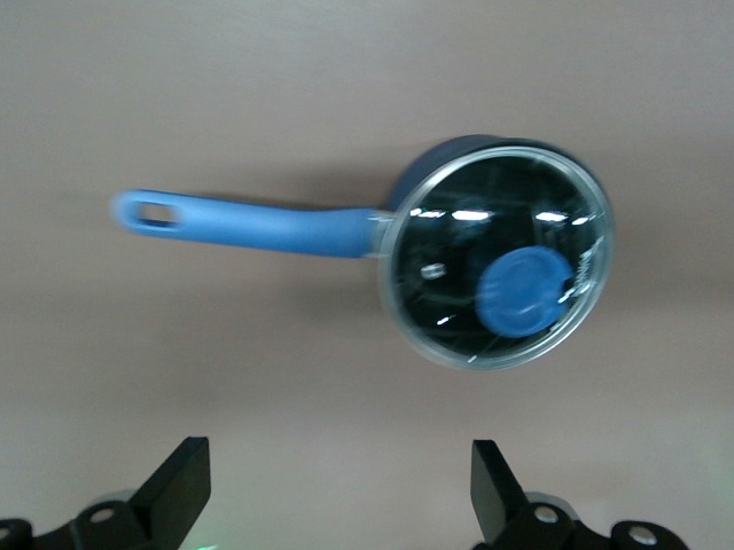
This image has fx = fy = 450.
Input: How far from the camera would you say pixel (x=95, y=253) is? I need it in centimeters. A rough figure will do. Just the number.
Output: 39
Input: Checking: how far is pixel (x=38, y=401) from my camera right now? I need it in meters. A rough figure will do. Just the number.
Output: 0.44
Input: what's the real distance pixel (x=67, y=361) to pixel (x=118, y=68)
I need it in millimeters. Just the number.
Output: 276
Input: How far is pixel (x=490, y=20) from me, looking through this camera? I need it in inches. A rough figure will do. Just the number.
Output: 13
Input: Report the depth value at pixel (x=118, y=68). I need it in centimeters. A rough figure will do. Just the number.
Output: 33
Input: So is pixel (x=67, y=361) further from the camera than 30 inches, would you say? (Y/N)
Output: N
